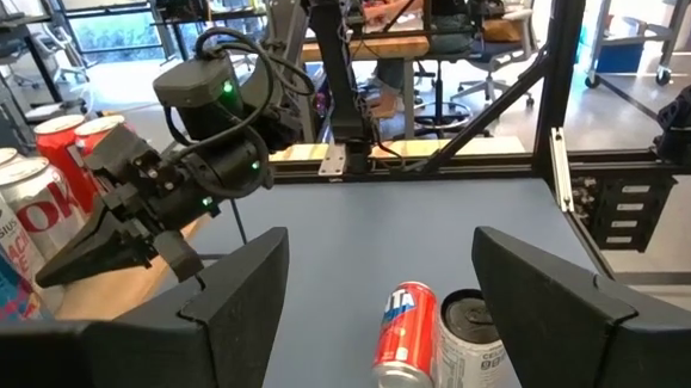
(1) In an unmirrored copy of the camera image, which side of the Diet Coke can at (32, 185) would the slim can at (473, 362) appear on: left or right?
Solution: right
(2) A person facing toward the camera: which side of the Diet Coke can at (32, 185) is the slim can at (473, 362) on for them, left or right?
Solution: left
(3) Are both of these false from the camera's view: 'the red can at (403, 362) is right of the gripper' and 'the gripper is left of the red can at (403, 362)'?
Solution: no
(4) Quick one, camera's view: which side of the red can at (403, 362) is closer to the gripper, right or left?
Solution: left
